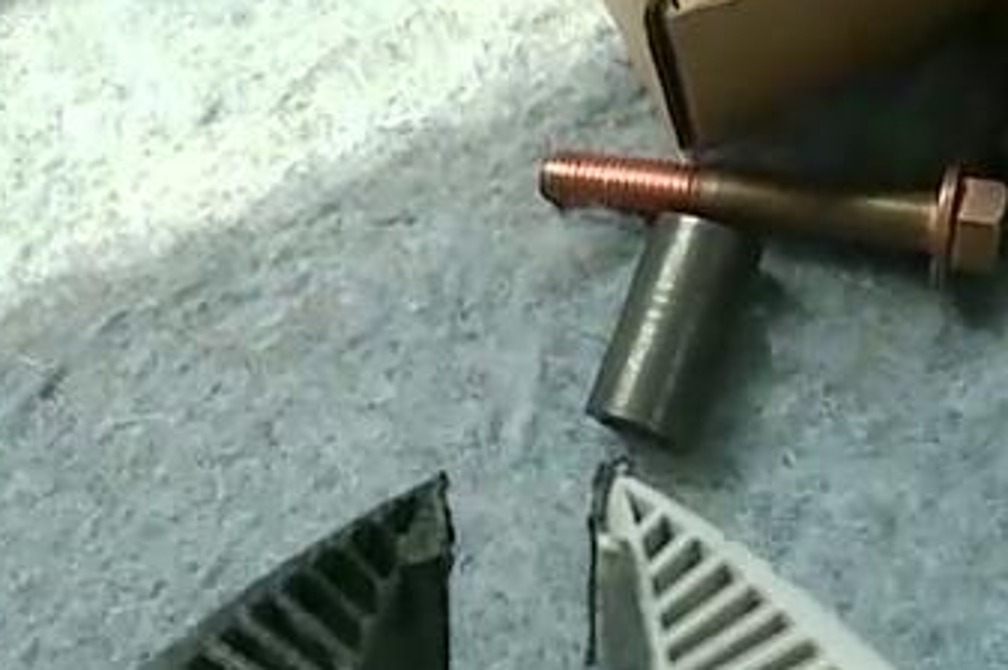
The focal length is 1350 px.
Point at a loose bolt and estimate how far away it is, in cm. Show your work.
Pixel: (773, 207)
Endpoints: (553, 205), (1001, 223)
Span in pixels = √((1001 − 553)² + (223 − 205)²) = 448 px
Actual span ≈ 7.3 cm
Distance from the camera = focal length × actual span ÷ span in pixels = 1350 × 7.3 ÷ 448 = 22.0 cm
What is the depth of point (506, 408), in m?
0.224
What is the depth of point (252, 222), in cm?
24.7
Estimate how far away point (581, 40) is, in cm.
24.2
